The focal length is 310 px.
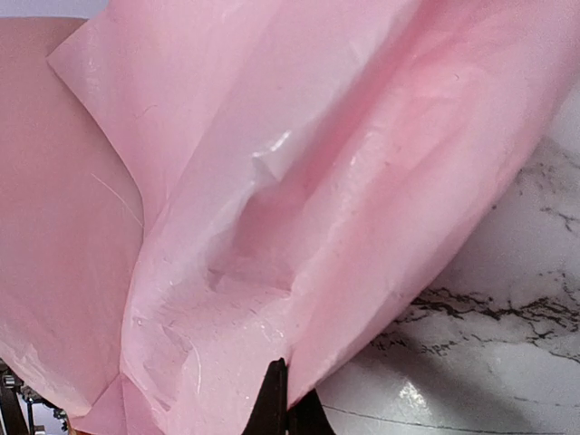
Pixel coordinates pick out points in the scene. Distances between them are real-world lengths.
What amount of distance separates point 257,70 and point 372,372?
0.12m

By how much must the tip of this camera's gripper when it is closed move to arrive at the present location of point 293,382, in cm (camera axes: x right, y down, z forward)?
(0.2, -0.6, -1.7)

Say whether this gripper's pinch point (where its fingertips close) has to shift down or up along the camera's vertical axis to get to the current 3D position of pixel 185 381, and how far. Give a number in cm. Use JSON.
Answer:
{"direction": "down", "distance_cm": 4.1}

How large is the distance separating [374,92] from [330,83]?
0.01 m

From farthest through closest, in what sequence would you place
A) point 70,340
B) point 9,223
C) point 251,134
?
1. point 70,340
2. point 9,223
3. point 251,134

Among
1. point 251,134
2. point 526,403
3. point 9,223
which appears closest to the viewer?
point 526,403

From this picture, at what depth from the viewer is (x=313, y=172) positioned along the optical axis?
10.4 cm

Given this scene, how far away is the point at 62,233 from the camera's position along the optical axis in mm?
168

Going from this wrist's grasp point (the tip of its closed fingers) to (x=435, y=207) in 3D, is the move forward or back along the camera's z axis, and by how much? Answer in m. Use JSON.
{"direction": "back", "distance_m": 0.020}

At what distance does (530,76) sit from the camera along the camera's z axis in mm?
61

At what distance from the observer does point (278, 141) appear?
103mm

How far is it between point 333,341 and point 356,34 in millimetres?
92

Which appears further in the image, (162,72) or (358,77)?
(162,72)

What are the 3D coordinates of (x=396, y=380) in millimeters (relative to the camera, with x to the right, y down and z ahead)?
(41, 59, 96)

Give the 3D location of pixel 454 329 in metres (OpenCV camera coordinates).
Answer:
(0.054, 0.036, 0.083)

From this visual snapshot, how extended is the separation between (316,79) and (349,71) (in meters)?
0.01

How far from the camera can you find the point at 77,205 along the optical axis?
174 millimetres

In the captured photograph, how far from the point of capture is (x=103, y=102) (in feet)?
0.55

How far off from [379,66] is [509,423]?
11.8 cm

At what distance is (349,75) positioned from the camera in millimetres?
88

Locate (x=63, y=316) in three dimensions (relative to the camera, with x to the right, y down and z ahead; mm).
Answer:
(-146, 67, 166)

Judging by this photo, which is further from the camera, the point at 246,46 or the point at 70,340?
the point at 70,340

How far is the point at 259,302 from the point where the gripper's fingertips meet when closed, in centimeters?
3.1

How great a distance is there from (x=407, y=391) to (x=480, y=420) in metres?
0.03

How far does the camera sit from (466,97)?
7.2 centimetres

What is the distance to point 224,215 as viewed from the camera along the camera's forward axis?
0.380 ft

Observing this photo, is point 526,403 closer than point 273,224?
Yes
